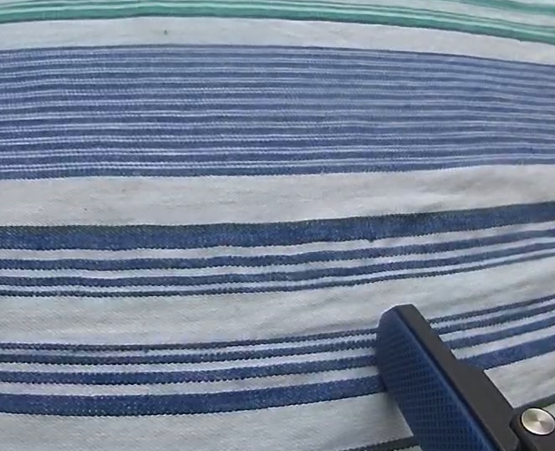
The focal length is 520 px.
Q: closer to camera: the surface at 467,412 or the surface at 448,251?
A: surface at 467,412
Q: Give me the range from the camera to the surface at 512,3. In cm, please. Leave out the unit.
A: 21.4
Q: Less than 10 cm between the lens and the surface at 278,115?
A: No.
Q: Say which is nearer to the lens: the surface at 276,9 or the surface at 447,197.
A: surface at 447,197
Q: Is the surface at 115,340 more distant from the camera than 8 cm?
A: Yes.
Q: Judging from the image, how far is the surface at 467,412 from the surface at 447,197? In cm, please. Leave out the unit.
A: 7.7
